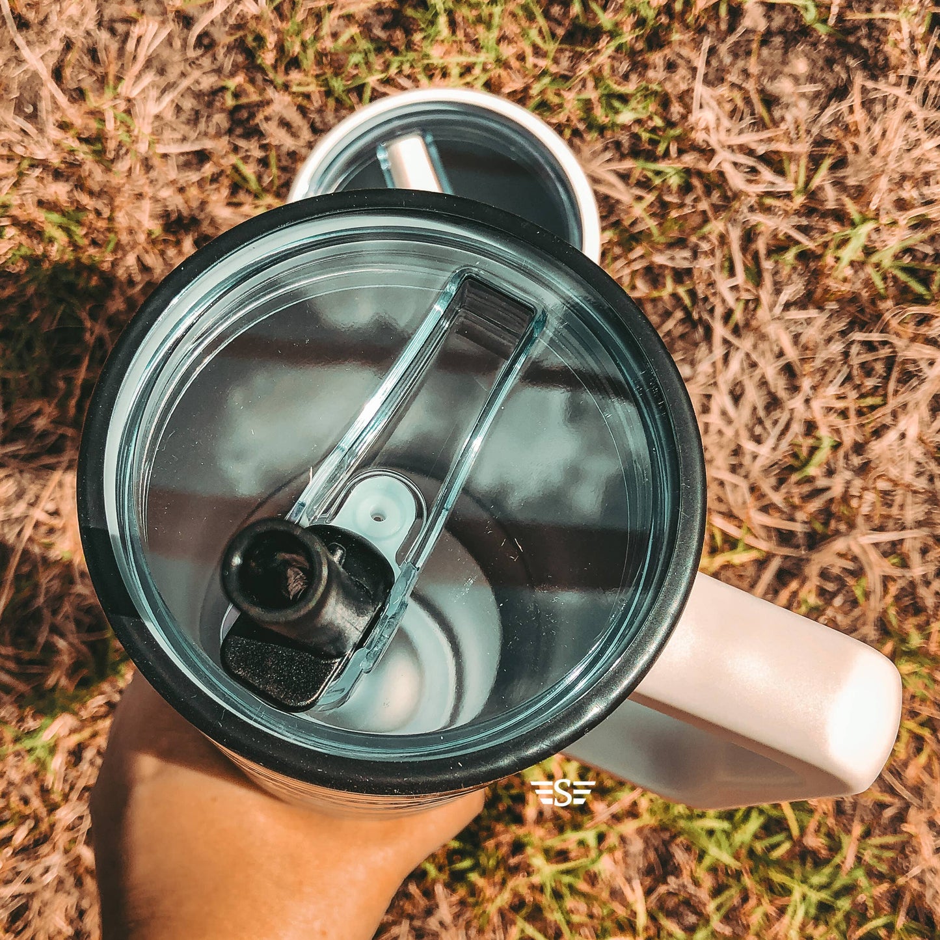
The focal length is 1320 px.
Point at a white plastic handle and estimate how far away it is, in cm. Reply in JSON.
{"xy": [752, 710], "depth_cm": 27.1}
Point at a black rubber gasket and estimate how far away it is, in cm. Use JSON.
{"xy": [416, 768], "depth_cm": 22.1}
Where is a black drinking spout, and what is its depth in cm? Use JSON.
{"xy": [299, 605], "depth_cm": 20.8}
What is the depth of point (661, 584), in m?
0.235
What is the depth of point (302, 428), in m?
0.294
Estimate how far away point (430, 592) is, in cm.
29.6
